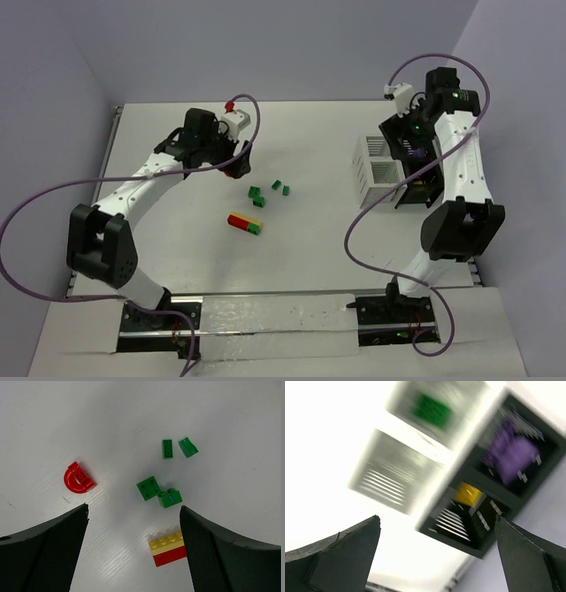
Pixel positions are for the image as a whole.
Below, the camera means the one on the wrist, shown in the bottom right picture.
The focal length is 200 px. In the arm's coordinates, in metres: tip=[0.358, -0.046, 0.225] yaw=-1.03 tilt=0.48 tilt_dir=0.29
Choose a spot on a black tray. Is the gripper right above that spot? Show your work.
Black tray: pixel (473, 550)
Where the gripper would land: (430, 482)
Error right in the picture: about 0.055 m
Error up in the picture: about -0.099 m
Picture right, in the arm's axes = (cos(yaw), sin(yaw)) = (cos(-1.03), sin(-1.03)) = (0.515, -0.857)
Picture up, in the arm's axes = (-sin(yaw), cos(yaw)) = (0.857, 0.515)
Move = error right * picture right + error up * picture up = 0.055 * (0.515, -0.857) + (-0.099) * (0.857, 0.515) = (-0.057, -0.098) m
Goal = tip + move = (0.358, -0.046) + (-0.057, -0.098) = (0.301, -0.144) m
Length of the move = sqrt((-0.057)^2 + (-0.098)^2) = 0.113 m
Lined up (within 0.02 m)? 0.113 >= 0.02, so no
